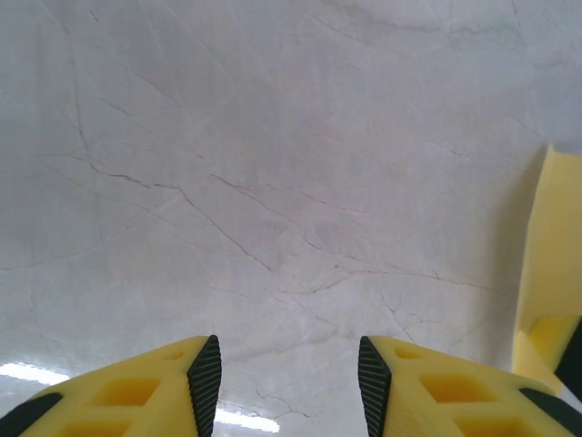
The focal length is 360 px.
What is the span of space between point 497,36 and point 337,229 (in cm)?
17.8

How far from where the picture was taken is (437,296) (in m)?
0.226

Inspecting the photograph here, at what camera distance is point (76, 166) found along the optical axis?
14.2 cm

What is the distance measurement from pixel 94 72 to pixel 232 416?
0.167m

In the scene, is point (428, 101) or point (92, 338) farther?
point (428, 101)

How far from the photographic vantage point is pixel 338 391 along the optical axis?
7.80 inches

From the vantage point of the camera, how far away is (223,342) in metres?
0.170

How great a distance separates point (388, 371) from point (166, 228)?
0.117 m

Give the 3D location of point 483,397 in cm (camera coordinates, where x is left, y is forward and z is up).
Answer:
(-3.5, 6.2, -3.1)

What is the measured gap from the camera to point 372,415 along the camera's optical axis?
82mm

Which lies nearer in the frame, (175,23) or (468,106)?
(175,23)

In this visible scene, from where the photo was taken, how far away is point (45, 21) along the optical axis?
0.447ft

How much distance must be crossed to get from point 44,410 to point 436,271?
214mm

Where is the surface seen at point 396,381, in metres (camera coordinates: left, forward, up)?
(-0.021, 0.066, -0.030)

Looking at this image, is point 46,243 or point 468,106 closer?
point 46,243

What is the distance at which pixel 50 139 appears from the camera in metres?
0.138

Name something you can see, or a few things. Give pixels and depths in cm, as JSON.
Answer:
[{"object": "yellow paper", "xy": [550, 265], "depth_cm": 26.5}]

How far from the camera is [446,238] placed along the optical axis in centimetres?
22.7
